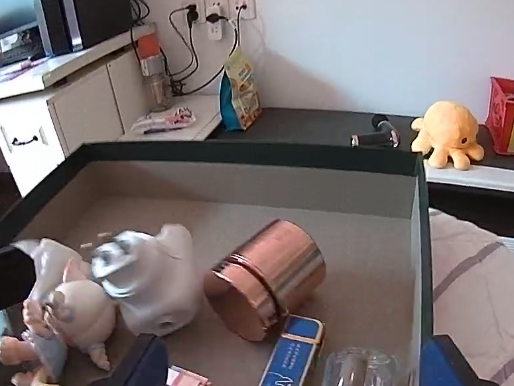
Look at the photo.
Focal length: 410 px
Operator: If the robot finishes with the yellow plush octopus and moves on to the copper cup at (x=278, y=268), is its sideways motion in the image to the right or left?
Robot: left
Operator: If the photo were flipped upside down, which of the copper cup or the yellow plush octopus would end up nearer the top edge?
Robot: the copper cup
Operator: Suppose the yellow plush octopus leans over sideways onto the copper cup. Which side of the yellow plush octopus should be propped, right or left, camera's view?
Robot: left
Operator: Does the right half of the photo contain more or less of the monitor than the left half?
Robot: less
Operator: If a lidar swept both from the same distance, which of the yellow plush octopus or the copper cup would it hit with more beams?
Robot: the yellow plush octopus
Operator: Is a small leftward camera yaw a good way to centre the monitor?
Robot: yes
